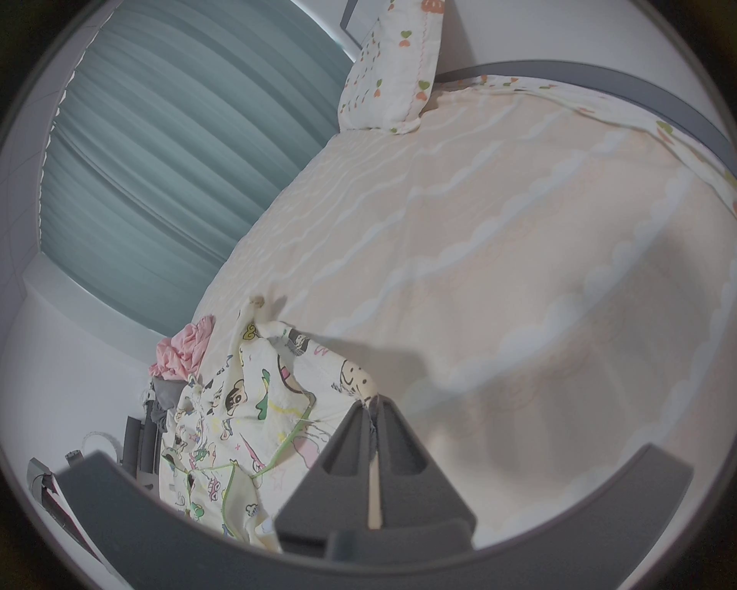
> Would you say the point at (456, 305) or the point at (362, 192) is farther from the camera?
The point at (362, 192).
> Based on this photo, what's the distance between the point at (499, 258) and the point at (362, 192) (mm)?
215 mm.
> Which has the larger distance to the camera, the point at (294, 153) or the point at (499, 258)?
The point at (294, 153).
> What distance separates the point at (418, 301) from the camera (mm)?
125 mm.
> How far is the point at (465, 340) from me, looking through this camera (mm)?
96 mm.
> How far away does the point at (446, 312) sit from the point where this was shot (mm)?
110 mm.
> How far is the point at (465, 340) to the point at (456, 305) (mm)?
22 mm.
